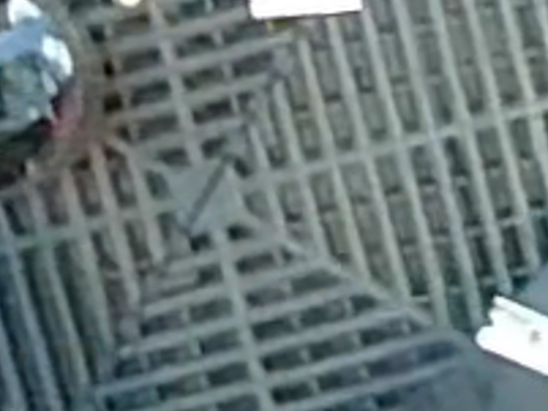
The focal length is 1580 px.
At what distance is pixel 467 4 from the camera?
59.2cm

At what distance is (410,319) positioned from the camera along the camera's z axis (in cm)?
61.0

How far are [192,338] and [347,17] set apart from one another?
13.7cm

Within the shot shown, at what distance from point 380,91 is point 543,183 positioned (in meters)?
0.072

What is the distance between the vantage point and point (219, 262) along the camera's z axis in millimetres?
607

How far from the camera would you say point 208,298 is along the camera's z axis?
24.05 inches

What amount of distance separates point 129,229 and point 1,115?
0.069 m

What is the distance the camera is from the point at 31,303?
1.995 ft

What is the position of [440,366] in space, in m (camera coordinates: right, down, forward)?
(0.064, 0.062, 0.612)

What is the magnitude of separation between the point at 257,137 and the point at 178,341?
0.277 feet

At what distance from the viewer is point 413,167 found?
0.600m

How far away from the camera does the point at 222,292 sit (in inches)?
23.99

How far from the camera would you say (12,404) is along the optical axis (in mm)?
612

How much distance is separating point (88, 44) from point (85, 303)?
98 mm

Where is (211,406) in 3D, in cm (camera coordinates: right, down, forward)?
(-2.4, 7.8, 61.6)

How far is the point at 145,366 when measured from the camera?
2.009ft

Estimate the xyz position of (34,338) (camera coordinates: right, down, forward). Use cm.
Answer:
(-9.1, 5.0, 60.9)

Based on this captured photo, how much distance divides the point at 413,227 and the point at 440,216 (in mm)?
11
